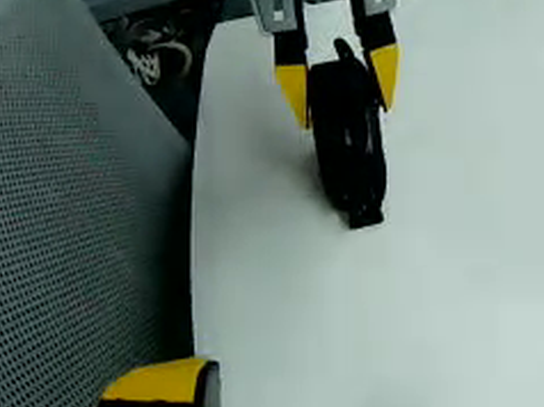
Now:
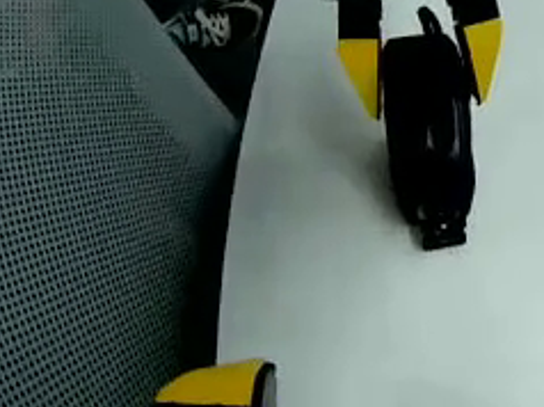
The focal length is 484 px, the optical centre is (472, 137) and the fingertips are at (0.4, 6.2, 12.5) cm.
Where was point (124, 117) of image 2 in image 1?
[99, 143]
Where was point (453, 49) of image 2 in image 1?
[363, 69]
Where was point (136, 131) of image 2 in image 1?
[108, 155]
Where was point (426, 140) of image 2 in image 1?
[345, 139]
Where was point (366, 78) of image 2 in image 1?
[298, 95]
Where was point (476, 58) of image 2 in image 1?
[380, 75]
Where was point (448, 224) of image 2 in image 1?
[368, 205]
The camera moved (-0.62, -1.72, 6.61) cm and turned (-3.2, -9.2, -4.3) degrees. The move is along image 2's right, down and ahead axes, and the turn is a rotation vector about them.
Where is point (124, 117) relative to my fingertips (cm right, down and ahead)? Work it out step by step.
In image 1: (99, 143)
Lens distortion: too large to triangulate
Depth ≈ 22.8 cm
Right of the camera ≈ -20.2 cm
Down from the camera ≈ -1.1 cm
From the fingertips = (right, down, depth) - fingertips = (-20.2, -1.1, 22.8) - (0.4, 6.2, 12.5) = (-20.6, -7.3, 10.3) cm
Between the fingers? no
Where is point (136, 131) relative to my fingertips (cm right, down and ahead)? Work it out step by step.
In image 1: (108, 155)
Lens distortion: too large to triangulate
Depth ≈ 23.6 cm
Right of the camera ≈ -19.9 cm
Down from the camera ≈ -0.3 cm
From the fingertips = (right, down, depth) - fingertips = (-19.9, -0.3, 23.6) - (0.4, 6.2, 12.5) = (-20.3, -6.5, 11.1) cm
Between the fingers? no
